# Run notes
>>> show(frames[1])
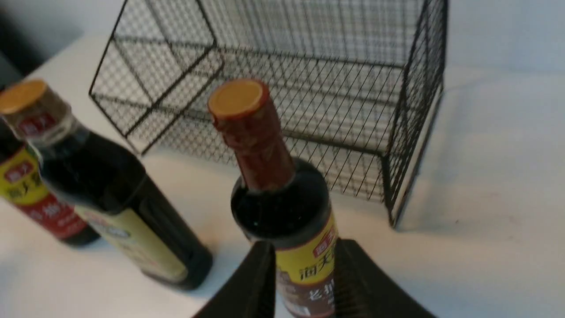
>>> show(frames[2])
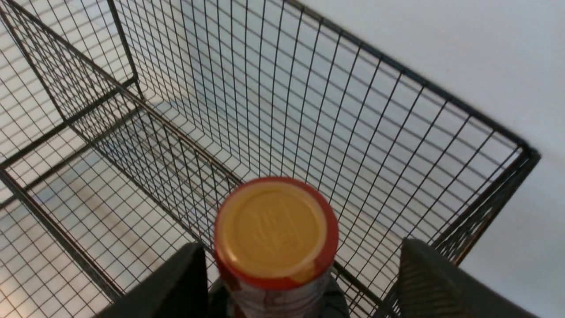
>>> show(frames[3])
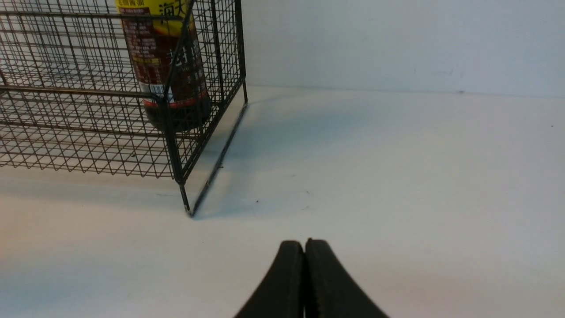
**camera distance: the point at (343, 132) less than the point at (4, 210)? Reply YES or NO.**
NO

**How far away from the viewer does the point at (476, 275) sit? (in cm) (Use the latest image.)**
30.9

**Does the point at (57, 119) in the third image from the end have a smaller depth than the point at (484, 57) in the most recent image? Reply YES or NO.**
YES

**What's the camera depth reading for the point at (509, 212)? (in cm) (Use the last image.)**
36.5

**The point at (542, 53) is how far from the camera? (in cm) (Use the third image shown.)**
50.9

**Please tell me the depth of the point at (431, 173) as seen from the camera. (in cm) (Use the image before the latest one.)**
30.7

